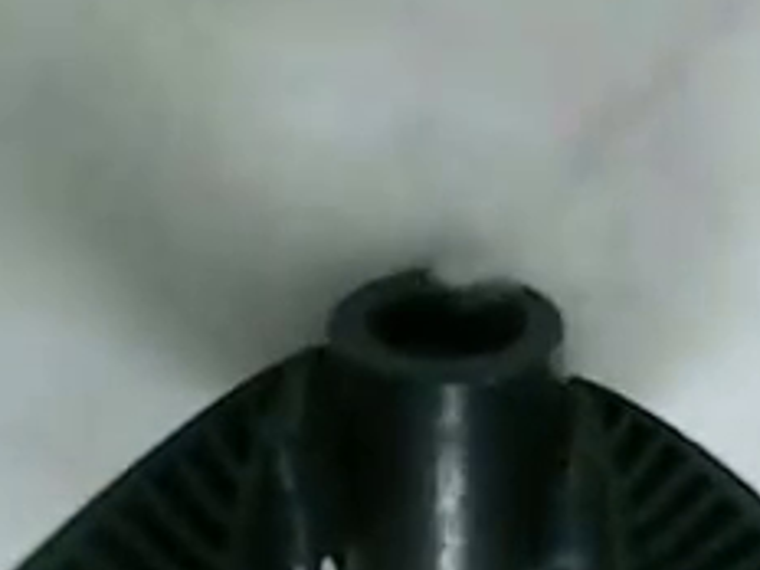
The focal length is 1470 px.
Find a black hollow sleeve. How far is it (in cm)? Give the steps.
Location: (440, 551)
Opposite edges: (325, 506), (551, 506)
Apparent size = 551 - 325 = 226 px
Physical size ≈ 2.0 cm
Depth = focal length · physical size / apparent size = 1470 · 2.0 / 226 = 13.0 cm
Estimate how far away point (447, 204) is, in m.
0.136
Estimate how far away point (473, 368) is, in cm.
12.3
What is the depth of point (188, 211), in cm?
13.5
